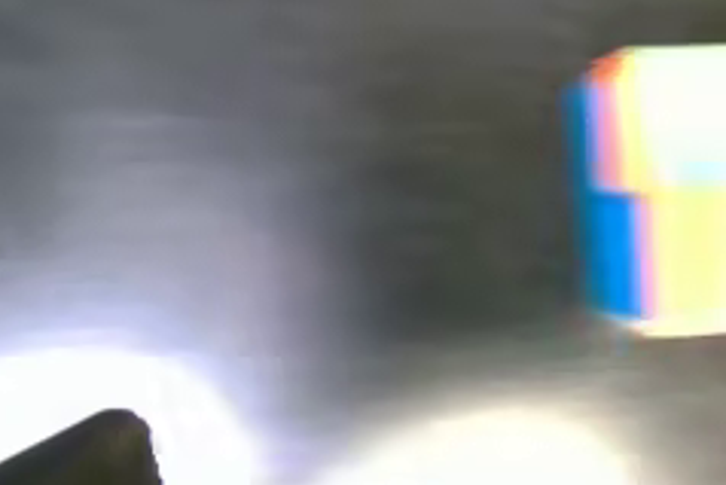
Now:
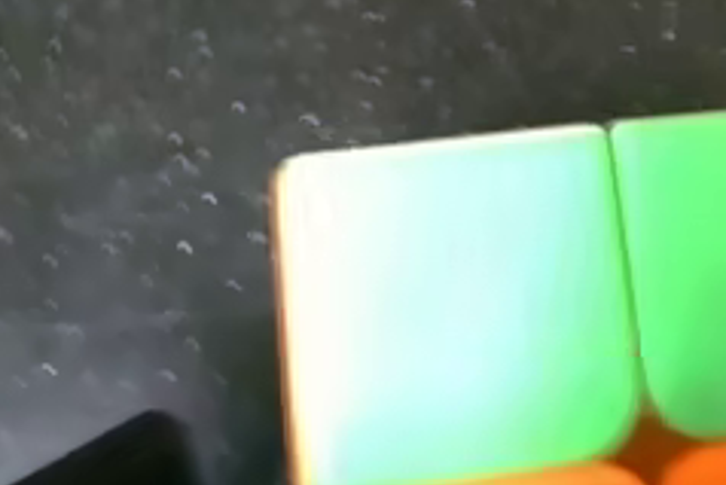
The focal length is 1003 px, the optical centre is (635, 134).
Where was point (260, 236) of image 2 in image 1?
[521, 88]
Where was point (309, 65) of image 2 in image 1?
out of view
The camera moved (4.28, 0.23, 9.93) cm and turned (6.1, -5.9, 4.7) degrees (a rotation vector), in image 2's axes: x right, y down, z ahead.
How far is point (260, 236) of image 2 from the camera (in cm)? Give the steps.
Match in image 1: (521, 88)
Lens distortion: small
Without the rotation = (521, 88) rotated by (-6.1, 5.9, -4.7) degrees = (626, 200)
Shift in x = 626 - 260 = 366 px
Pixels from centre = 626 - 635 = -9 px
Depth = (focal length * move right - pixels from centre * move ahead) / shift = (1003 * 4.28 - (-9) * 9.93) / 366 = (4292.84 - (-89.37)) / 366 = 4382.21 / 366 = 12.0 cm
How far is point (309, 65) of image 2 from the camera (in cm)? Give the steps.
Match in image 1: out of view, so can't triangulate
Depth by eye ~ 12.6 cm
